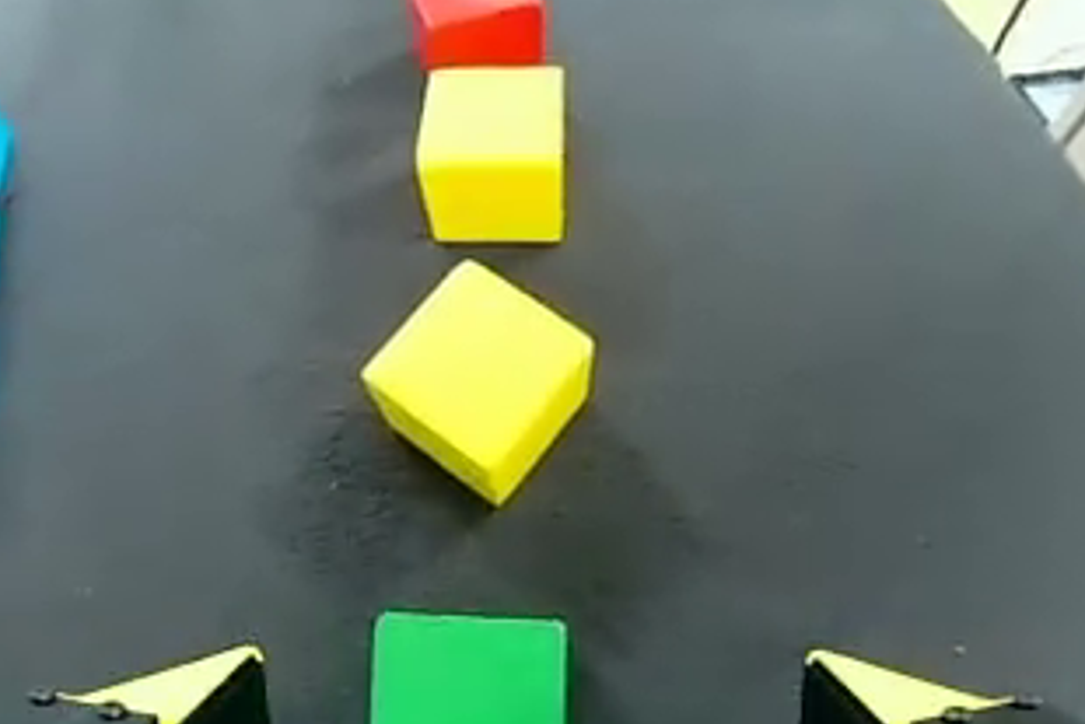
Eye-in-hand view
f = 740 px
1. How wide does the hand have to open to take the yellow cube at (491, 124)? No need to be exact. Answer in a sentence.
Width-wise, the yellow cube at (491, 124) comes in at 30mm.
